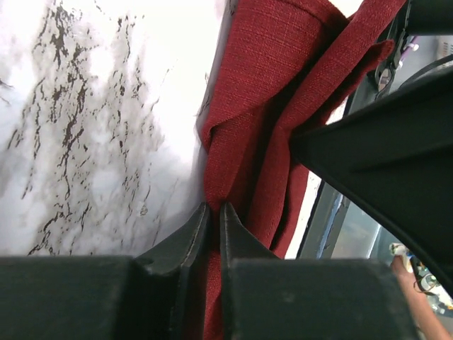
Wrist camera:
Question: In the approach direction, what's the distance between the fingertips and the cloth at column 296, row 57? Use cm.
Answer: Approx. 4.5 cm.

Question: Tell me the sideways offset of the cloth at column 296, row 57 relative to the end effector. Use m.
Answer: Estimate: 0.039 m to the right.

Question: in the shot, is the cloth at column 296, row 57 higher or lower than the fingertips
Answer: In the shot, the cloth at column 296, row 57 appears higher than the fingertips.

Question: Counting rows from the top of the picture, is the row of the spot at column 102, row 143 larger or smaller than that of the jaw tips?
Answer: The row number is smaller for the spot at column 102, row 143.

